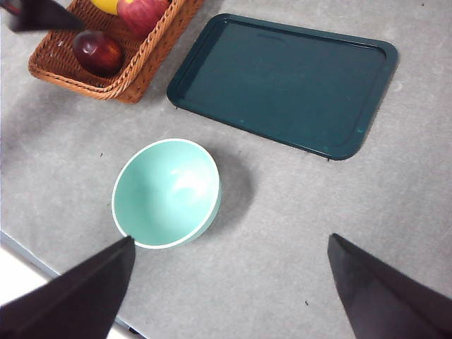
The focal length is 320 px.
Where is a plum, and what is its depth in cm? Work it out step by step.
Position in the image: (99, 53)
Endpoints: (85, 69), (109, 37)
Size in pixels = sqrt((109 - 85)^2 + (69 - 37)^2) = 40 px
Physical size ≈ 5.9 cm
Depth = focal length * physical size / size in pixels = 320 * 5.9 / 40 = 47.2 cm
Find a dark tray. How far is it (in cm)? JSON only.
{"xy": [282, 81], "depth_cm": 40.7}
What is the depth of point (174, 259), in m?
0.36
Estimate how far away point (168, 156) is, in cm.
37.0
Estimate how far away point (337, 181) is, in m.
0.34
